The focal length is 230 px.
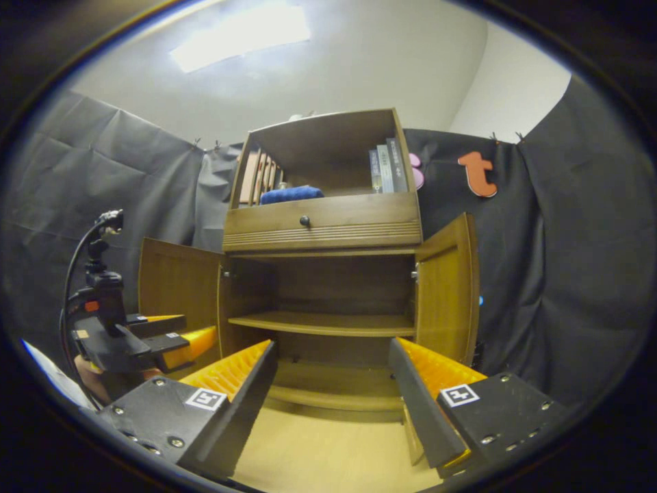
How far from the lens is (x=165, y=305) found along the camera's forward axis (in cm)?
37.6

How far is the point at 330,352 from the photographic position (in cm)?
83.1

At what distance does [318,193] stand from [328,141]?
0.42 m

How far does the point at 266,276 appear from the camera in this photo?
33.89 inches

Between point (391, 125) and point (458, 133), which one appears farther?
point (458, 133)

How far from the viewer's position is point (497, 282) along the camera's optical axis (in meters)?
0.73

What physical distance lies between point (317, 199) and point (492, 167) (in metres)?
1.00

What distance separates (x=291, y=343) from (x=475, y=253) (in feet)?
2.88

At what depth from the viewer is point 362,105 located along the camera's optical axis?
1.90 meters

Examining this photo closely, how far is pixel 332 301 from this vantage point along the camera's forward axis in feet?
2.87

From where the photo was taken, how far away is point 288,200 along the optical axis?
61.7 centimetres

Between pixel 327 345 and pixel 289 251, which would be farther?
pixel 327 345

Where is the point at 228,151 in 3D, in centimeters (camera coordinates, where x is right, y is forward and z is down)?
(-60.1, 110.6, -64.8)

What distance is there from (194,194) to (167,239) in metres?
0.33

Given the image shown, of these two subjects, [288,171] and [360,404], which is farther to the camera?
[288,171]

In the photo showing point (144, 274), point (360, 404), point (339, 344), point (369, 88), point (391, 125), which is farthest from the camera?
point (369, 88)

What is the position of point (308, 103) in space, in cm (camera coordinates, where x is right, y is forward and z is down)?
(-21.7, 185.4, -172.4)

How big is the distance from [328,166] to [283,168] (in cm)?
23.7

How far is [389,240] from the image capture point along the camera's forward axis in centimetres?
49.5

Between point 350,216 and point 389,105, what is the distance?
222.8 cm

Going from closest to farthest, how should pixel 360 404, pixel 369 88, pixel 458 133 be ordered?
pixel 360 404, pixel 458 133, pixel 369 88

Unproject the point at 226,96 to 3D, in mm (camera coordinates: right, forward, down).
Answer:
(-1042, 1553, -1735)

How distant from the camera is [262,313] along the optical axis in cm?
73.3
